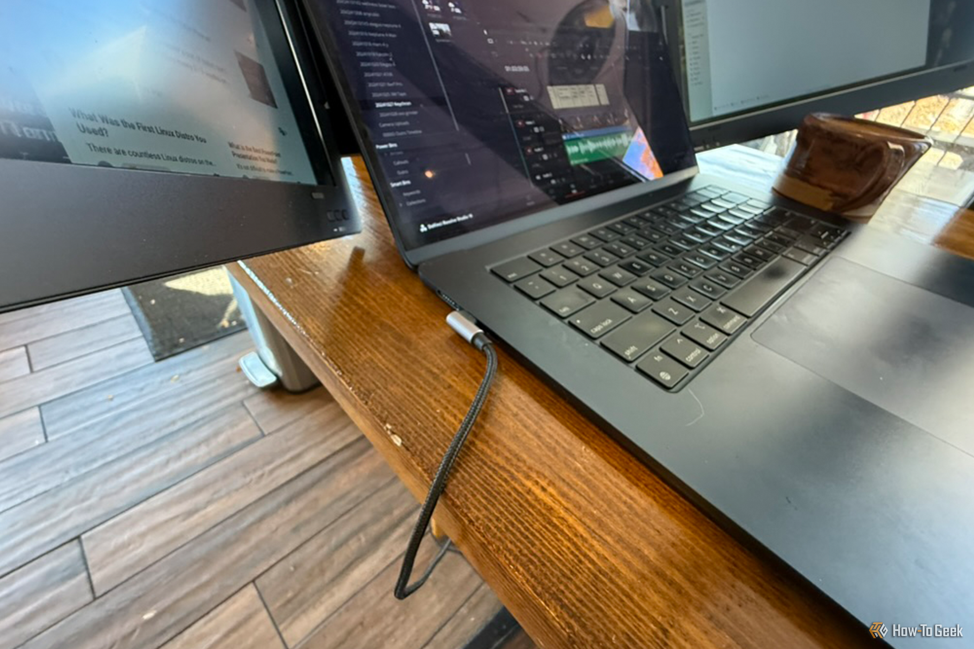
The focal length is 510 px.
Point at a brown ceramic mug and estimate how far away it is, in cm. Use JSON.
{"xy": [849, 163], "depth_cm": 39.9}
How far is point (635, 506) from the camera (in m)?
0.209
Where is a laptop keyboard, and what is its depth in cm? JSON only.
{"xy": [672, 276], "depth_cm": 31.0}
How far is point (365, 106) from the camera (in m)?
0.294
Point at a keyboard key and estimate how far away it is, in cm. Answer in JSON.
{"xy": [764, 286], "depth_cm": 31.0}
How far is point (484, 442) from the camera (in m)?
0.230
